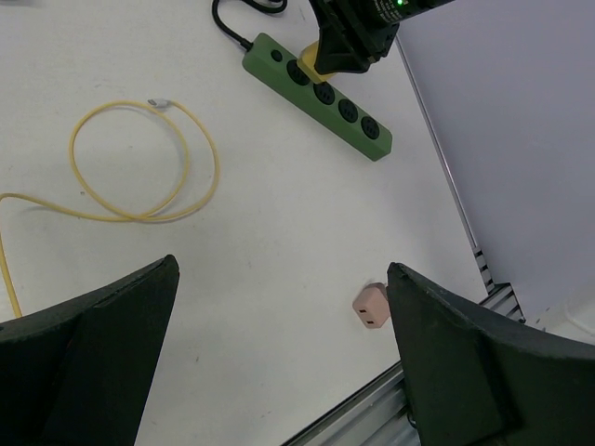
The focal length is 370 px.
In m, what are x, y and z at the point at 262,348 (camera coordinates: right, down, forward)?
(-0.034, 0.127, 0.373)

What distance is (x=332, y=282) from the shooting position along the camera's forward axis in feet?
1.484

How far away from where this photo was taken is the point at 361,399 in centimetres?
43.1

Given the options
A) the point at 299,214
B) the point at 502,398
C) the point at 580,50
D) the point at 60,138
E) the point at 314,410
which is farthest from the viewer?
the point at 580,50

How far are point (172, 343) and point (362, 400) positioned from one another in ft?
0.791

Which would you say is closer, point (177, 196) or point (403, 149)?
point (177, 196)

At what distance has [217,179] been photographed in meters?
0.395

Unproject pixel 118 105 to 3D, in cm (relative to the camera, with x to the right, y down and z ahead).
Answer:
(-17.3, -11.7, 35.1)

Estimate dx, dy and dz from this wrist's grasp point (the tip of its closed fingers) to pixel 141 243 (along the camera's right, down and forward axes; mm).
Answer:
(-135, -1, 181)

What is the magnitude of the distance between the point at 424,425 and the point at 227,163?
1.145ft

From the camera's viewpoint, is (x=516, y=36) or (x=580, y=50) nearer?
(x=580, y=50)

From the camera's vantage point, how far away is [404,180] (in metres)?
0.606

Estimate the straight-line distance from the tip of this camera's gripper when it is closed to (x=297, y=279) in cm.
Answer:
27.6

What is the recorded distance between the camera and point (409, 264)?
55.4 cm

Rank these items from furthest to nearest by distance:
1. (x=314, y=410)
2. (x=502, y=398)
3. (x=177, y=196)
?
1. (x=314, y=410)
2. (x=177, y=196)
3. (x=502, y=398)

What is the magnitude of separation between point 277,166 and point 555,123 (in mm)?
496

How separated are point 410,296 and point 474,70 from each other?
71.5cm

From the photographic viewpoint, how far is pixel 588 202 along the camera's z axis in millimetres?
594

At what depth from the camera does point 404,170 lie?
61.3 cm

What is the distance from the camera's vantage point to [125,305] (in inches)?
4.07

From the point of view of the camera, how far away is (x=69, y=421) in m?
0.080

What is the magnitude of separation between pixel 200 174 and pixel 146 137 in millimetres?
63

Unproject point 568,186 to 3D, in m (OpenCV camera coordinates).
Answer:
(0.462, -0.066, 0.610)

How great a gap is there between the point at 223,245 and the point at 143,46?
0.751 feet

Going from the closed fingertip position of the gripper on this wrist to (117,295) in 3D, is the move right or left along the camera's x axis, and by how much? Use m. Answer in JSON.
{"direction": "left", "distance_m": 0.044}

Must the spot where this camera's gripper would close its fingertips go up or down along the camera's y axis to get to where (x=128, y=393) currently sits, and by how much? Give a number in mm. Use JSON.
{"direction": "down", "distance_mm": 32}

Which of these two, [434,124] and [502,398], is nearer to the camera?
[502,398]
